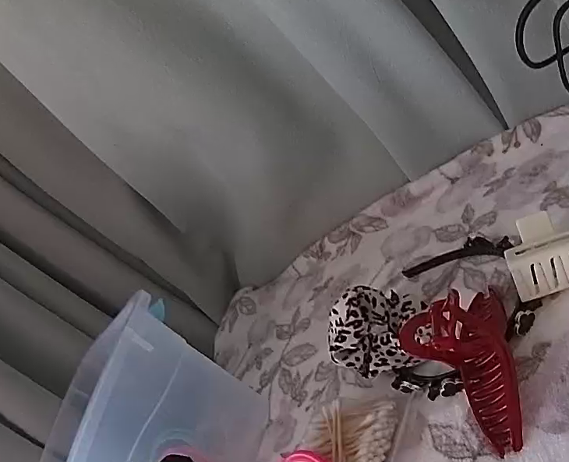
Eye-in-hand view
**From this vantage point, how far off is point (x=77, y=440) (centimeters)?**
29.7 cm.

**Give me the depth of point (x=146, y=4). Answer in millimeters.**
406 mm.

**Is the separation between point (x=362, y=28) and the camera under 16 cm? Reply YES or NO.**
NO.

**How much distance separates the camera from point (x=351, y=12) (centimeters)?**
35.5 cm.

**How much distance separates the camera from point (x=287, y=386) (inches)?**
17.2 in.

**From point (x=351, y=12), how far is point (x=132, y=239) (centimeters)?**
39.9 cm.

